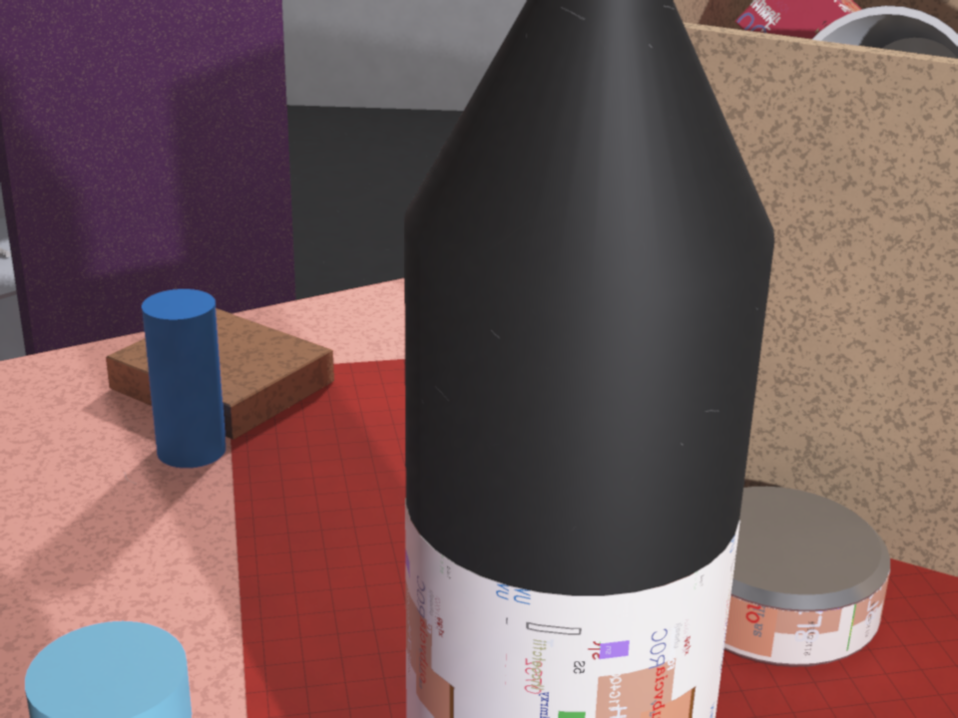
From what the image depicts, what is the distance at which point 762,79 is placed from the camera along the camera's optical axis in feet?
1.799

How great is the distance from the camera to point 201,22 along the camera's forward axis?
1730 mm

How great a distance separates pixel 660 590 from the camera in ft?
1.081

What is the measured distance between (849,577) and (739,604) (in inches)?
1.77

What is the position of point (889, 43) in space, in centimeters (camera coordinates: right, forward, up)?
(19.2, 64.4, 14.8)

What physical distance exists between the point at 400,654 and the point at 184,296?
8.31 inches

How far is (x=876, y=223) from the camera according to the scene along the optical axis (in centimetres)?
55.1

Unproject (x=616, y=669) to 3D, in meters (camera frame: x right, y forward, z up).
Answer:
(0.034, 0.336, -0.076)

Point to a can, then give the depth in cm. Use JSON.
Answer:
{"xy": [803, 579], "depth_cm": 53.4}

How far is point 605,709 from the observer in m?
0.342

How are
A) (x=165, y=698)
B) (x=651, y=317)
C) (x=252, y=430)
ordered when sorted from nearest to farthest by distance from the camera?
(x=165, y=698)
(x=651, y=317)
(x=252, y=430)

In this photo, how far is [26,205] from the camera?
1715 mm

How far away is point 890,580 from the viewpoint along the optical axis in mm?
594

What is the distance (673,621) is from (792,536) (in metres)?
0.238

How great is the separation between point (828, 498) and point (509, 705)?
30.6 cm

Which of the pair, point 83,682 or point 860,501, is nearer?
point 83,682

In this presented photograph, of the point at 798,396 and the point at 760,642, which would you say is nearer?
the point at 760,642

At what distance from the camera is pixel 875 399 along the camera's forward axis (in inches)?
22.90
